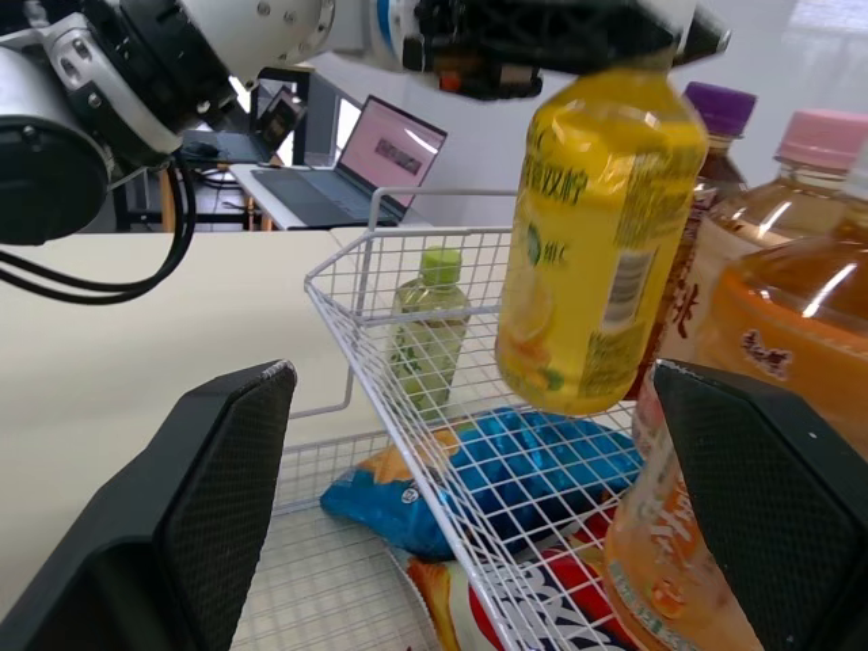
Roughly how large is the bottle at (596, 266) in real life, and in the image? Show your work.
Physical size ≈ 12.5 cm
Opposite edges: (573, 414), (629, 67)
Apparent size = √((629 - 573)² + (414 - 67)²) = 351 px
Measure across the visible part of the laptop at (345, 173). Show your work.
Physical size ≈ 33.0 cm
Opposite edges: (290, 209), (424, 122)
Apparent size = √((424 - 290)² + (209 - 122)²) = 160 px
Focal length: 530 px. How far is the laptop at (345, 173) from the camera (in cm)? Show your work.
Distance = focal length · physical size / apparent size = 530 · 33.0 / 160 = 109.3 cm
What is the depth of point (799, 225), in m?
0.162
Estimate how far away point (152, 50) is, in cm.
22.4
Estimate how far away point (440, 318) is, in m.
0.402
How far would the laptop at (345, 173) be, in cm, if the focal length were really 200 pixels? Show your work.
Distance = focal length · physical size / apparent size = 200 · 33.0 / 160 = 41.2 cm
